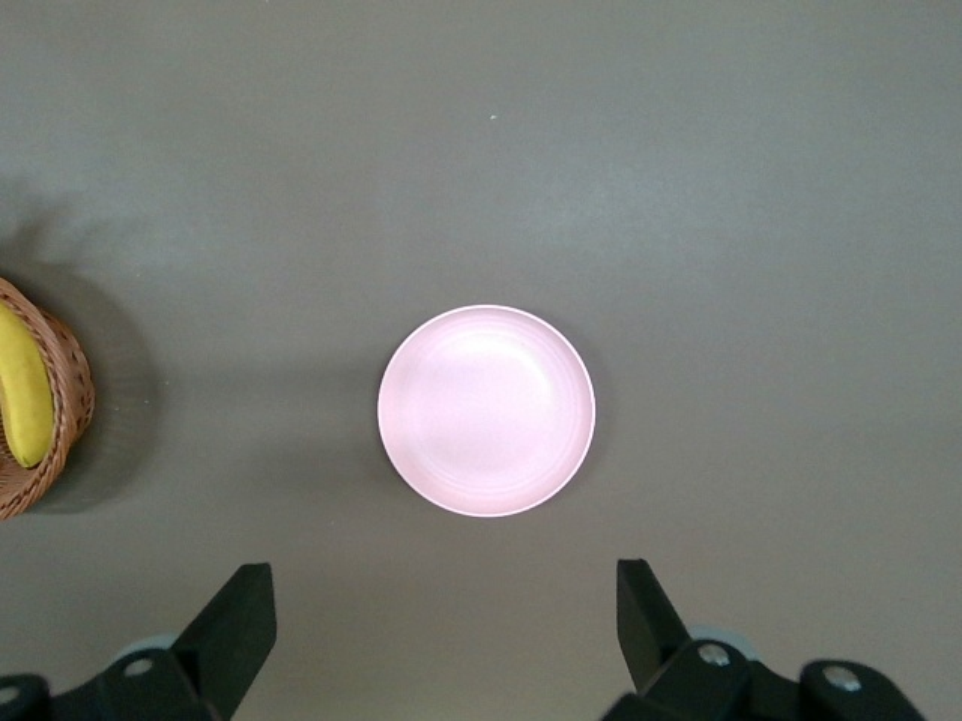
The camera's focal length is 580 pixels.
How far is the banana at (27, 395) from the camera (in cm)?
53.3
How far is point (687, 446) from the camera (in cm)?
55.0
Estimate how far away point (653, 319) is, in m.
0.53
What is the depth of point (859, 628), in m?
0.57
